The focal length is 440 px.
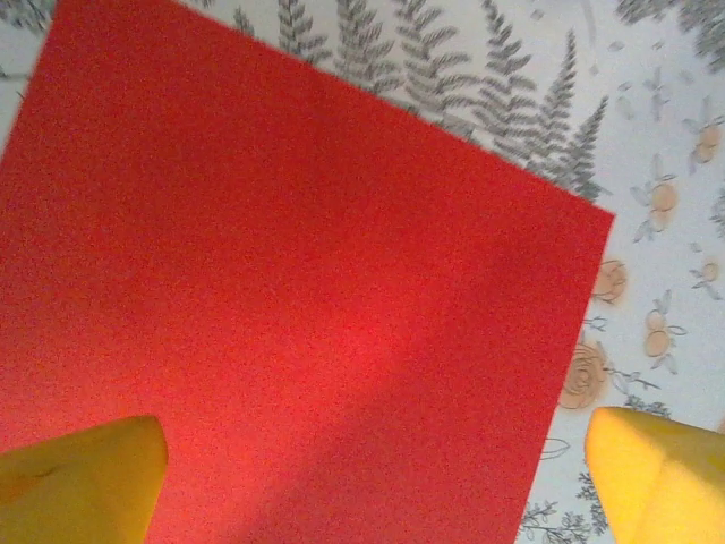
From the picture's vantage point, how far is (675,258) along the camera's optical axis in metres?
0.187

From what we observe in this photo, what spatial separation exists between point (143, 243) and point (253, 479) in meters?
0.079

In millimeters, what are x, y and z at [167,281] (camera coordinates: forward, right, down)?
(127, -57, 3)

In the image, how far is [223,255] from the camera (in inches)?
5.15

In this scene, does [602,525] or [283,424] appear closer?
[283,424]

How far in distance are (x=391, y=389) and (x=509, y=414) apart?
5.0 cm

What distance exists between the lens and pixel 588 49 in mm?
167

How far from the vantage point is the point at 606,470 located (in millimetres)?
87

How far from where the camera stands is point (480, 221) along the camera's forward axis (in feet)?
0.514

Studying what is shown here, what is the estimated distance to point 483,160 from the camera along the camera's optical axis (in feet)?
0.510

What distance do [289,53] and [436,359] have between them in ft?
0.362

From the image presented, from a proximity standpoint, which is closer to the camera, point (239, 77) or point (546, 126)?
point (239, 77)

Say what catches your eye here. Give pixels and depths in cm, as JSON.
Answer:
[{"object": "paper", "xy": [295, 295], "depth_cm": 13.8}]

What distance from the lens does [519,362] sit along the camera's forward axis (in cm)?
16.5

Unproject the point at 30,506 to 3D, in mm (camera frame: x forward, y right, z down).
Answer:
(61, -47, 32)

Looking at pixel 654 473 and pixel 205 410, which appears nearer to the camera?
pixel 654 473

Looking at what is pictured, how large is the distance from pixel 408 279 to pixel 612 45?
0.124m

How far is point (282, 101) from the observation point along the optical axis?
134mm
